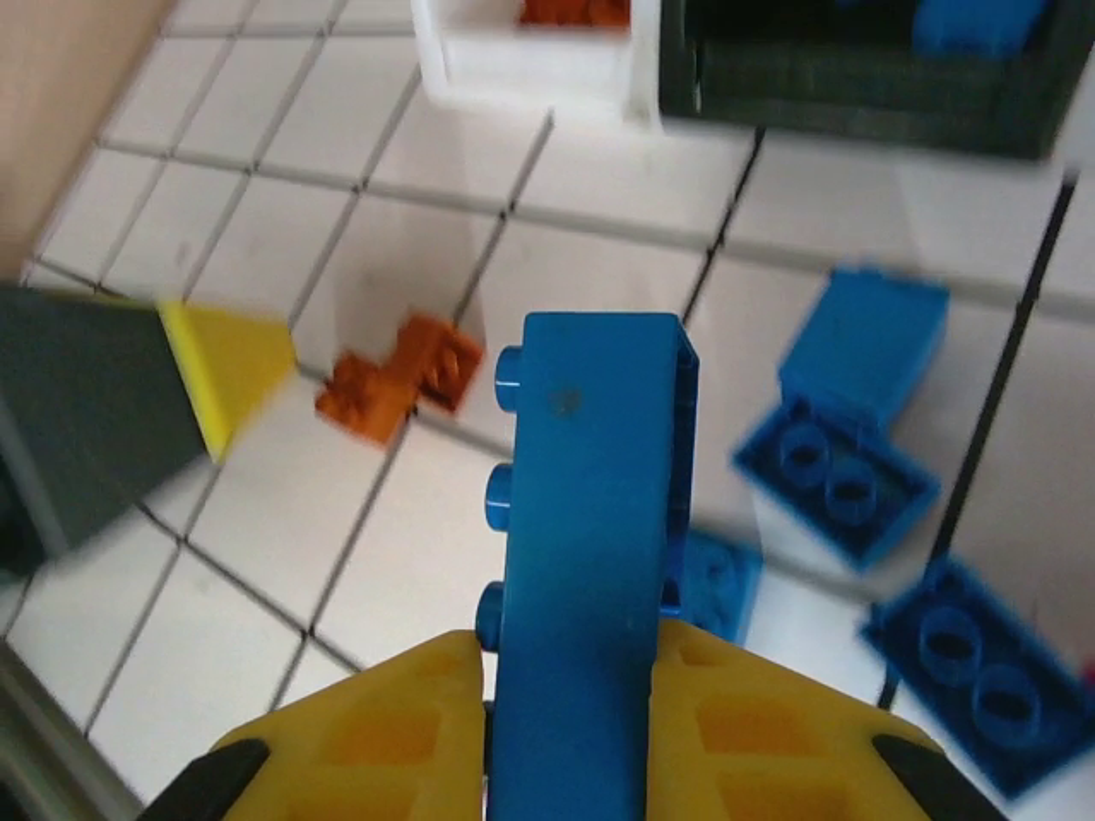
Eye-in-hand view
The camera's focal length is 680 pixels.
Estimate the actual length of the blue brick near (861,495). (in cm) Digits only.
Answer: 4.8
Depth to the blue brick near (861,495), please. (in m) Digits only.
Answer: 0.184
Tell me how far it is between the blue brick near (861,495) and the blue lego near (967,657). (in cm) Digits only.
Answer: 4.6
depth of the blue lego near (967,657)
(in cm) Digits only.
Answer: 16.2
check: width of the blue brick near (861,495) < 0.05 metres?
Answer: yes
